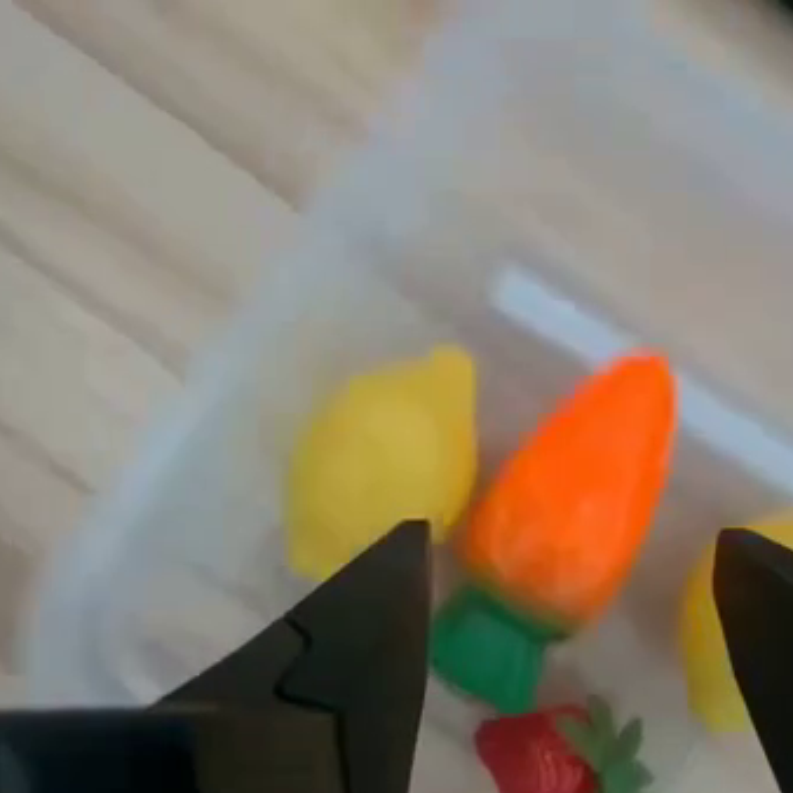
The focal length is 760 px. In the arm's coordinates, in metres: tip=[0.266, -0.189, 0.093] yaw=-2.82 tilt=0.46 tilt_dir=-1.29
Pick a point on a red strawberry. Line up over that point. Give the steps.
Red strawberry: at (571, 775)
Going straight down, the gripper lands at: (538, 540)
Offset right in the image ≈ 0.010 m
Offset up in the image ≈ -0.057 m
Image right, in the arm's axes = (cos(yaw), sin(yaw)) = (cos(-2.82), sin(-2.82)) = (-0.949, -0.316)
Image up, in the arm's axes = (-sin(yaw), cos(yaw)) = (0.316, -0.949)
Move = offset right · image right + offset up · image up = 0.010 · (-0.949, -0.316) + (-0.057) · (0.316, -0.949) = (-0.028, 0.051) m
New position = tip + move = (0.266, -0.189) + (-0.028, 0.051) = (0.238, -0.138) m
Length of the move = √((-0.028)² + 0.051²) = 0.058 m
Already lined up (within 0.02 m)? 0.058 ≥ 0.02, so no
